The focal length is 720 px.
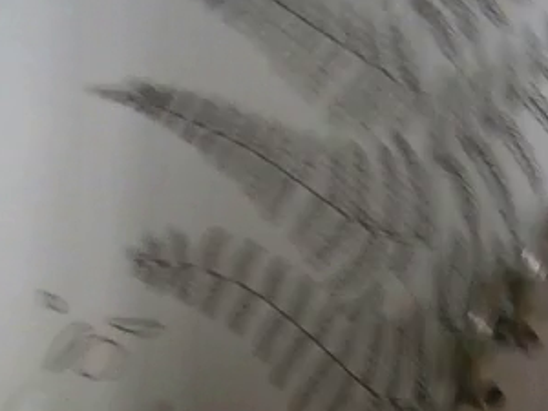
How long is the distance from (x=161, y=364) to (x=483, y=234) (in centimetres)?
5.8

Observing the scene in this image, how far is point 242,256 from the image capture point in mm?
102

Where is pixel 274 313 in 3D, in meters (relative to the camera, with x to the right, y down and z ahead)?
(0.000, 0.016, 0.103)

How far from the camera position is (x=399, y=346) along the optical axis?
0.112m

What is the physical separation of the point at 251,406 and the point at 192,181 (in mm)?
33

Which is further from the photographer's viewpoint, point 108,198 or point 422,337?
point 422,337

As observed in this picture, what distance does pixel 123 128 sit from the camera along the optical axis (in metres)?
0.095

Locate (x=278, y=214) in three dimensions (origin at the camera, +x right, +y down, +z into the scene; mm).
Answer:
(0, 1, 104)

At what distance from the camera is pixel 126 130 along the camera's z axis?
95 mm

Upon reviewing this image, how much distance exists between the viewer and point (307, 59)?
0.108 m

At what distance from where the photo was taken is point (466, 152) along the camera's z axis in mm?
119

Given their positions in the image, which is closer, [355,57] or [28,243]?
[28,243]

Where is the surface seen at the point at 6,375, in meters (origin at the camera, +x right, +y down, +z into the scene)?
(-0.034, 0.022, 0.087)

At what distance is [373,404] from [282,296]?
2.3cm

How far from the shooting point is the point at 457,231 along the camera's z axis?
11.8cm

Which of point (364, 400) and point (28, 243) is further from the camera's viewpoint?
point (364, 400)

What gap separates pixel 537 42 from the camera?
4.99 inches

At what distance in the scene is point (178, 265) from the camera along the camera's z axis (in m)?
0.097

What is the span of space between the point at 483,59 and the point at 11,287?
0.271 feet

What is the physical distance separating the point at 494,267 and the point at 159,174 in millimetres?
59
